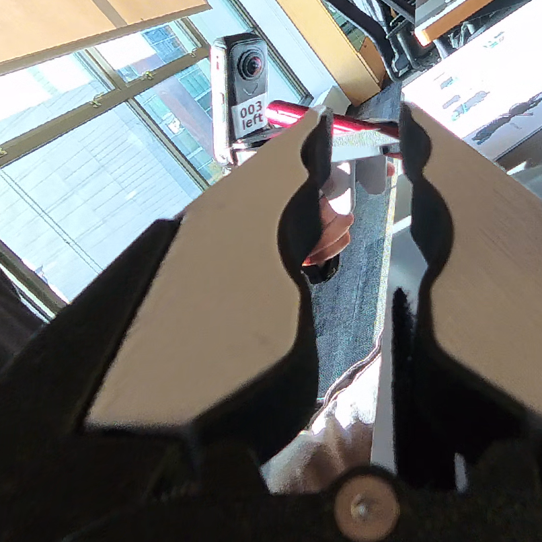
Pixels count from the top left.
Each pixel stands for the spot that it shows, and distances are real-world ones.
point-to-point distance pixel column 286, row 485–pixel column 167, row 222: 48 cm.
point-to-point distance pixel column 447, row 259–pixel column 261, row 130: 40 cm.
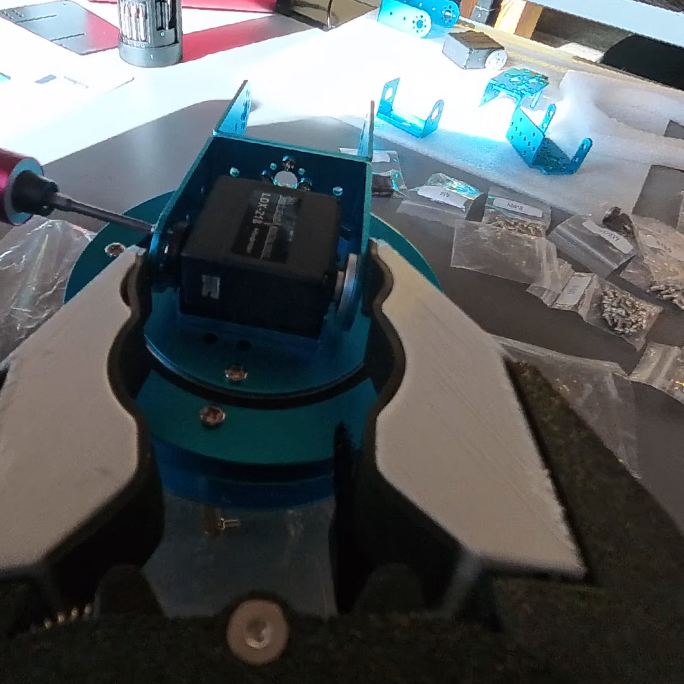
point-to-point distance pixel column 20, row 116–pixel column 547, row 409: 39 cm.
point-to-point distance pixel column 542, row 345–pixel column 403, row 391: 21 cm.
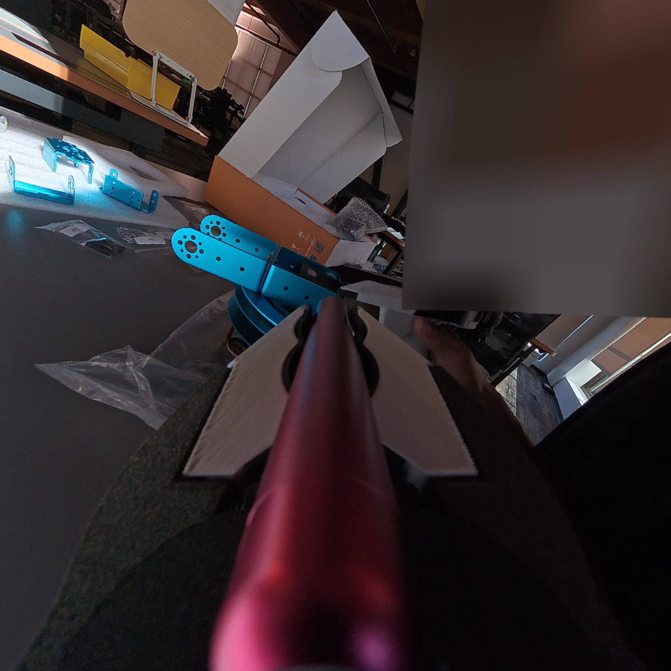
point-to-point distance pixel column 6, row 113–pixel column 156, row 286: 41 cm.
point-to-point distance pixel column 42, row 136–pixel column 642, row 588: 76 cm.
